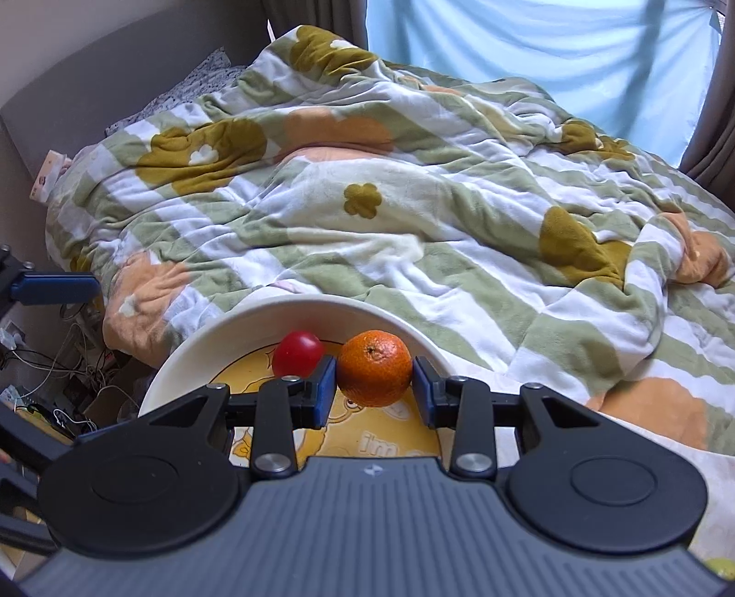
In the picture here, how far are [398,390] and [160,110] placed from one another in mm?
1023

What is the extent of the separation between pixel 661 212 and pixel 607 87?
2.024 ft

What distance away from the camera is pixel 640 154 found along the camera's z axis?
66.7 cm

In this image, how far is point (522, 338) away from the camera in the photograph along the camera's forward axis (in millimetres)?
399

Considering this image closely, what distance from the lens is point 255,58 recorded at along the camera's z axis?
1079mm

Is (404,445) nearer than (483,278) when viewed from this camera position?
Yes

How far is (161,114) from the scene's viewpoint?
67.7 cm

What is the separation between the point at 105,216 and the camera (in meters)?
0.567

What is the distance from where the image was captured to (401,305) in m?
0.445

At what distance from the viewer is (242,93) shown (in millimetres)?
733

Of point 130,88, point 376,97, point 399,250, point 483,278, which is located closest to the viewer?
point 483,278

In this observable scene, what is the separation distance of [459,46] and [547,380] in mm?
1183

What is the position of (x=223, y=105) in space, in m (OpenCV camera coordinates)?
(-0.371, -0.445, 0.724)

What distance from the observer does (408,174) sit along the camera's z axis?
545mm

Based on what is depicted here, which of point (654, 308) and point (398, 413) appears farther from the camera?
point (654, 308)

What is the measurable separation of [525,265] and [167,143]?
767 mm

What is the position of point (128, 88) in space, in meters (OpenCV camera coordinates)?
(-0.737, -0.587, 0.719)

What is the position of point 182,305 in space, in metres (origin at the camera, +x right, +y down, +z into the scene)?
(-0.287, 0.036, 0.463)

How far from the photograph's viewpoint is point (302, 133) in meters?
0.651

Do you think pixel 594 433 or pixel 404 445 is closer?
pixel 594 433

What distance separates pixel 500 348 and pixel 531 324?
6.0 cm

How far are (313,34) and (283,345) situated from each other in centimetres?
88.2

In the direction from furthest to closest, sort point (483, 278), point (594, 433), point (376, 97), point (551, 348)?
point (376, 97) > point (483, 278) > point (551, 348) > point (594, 433)
